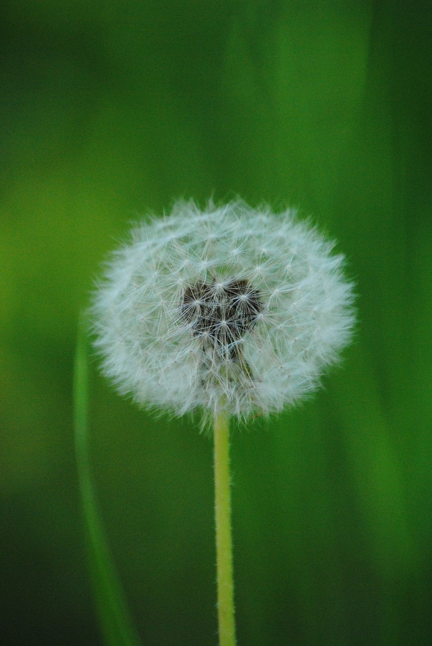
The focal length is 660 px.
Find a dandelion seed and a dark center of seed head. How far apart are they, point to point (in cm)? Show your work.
Dandelion seed: at (222, 311), depth ≈ 10.9 cm
Dark center of seed head: at (221, 311), depth ≈ 10.9 cm
Difference across the image ≈ 0.0 cm
Depth difference = 10.9 - 10.9 = 0.0 cm
Total distance = √(difference across the image² + depth difference²) = √(0.0² + 0.0²) = 0.0 cm
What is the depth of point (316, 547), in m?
0.159
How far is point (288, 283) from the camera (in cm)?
11.9
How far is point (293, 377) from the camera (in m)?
0.115
